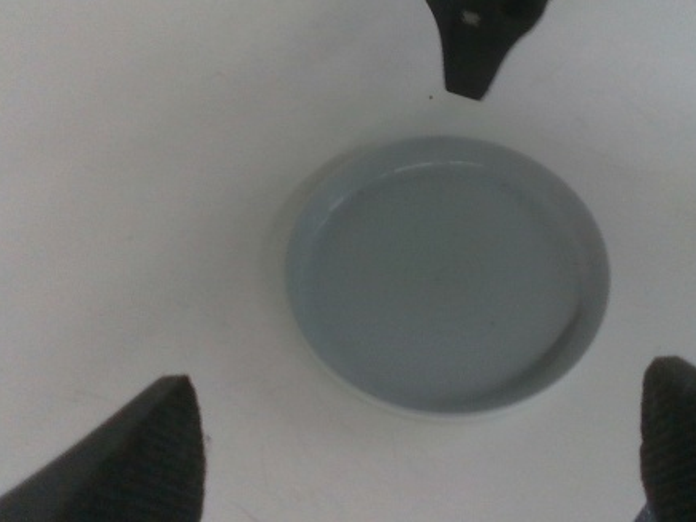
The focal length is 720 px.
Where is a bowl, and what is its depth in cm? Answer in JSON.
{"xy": [447, 273], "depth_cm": 43.9}
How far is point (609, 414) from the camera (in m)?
0.393
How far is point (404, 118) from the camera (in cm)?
53.4
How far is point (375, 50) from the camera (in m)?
0.582
